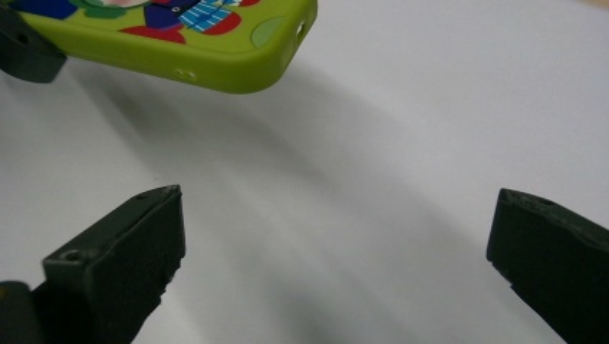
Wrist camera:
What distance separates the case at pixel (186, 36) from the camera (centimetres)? The depth is 10.8 centimeters.
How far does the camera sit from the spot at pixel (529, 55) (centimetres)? Depth: 23.2 centimeters.
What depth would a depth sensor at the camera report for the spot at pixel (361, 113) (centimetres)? It's about 20.1 centimeters away.
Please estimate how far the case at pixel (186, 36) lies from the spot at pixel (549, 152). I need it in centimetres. The distance is about 19.9 centimeters.
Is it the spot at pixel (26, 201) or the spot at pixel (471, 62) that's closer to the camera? The spot at pixel (26, 201), by the look of it.
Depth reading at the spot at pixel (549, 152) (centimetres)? About 17.8 centimeters.
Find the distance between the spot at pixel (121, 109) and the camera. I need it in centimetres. 20.9 centimeters.
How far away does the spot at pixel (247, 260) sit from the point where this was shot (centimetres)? Close to 14.8 centimeters.
